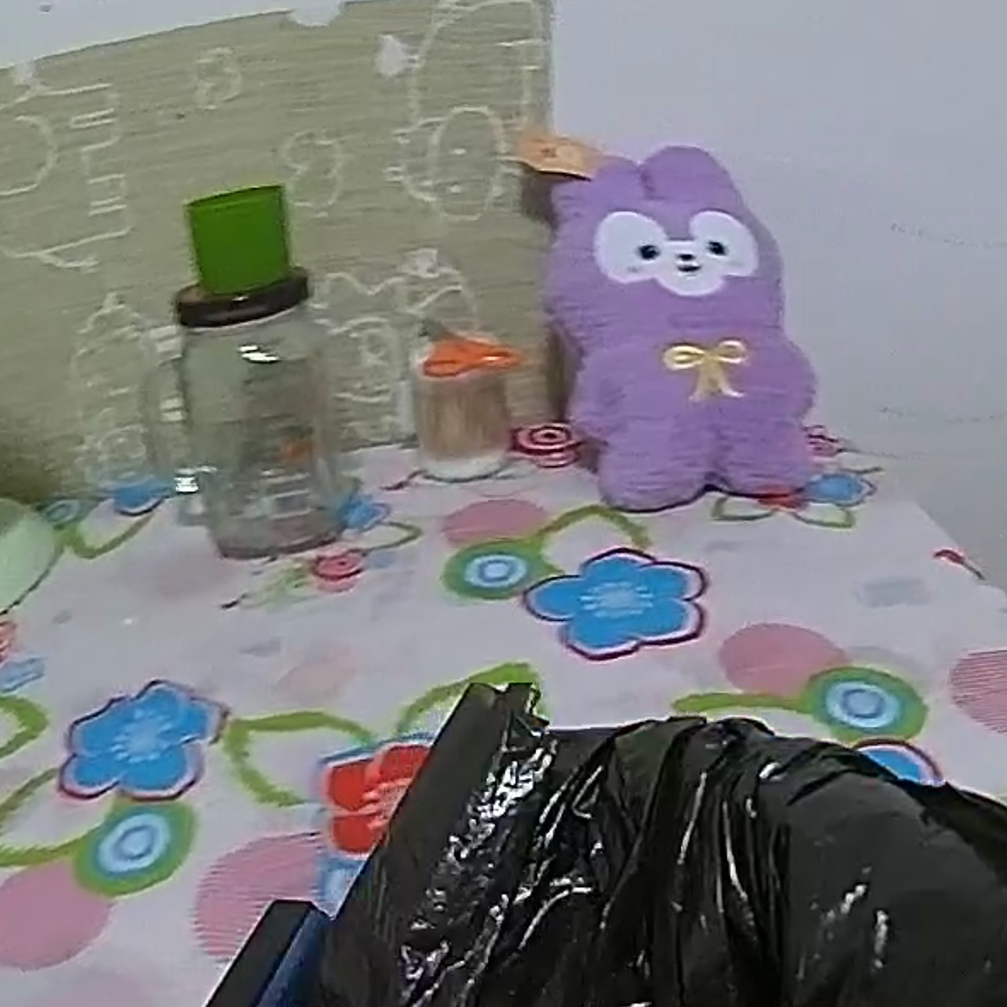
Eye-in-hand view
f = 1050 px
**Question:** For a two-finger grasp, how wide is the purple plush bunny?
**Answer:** The purple plush bunny has a width of 0.119 metres.

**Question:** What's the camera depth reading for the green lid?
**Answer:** The camera's distance to the green lid comes out to 0.457 metres.

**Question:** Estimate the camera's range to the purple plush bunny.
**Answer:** The estimated depth of the purple plush bunny from the camera is 0.538 metres.

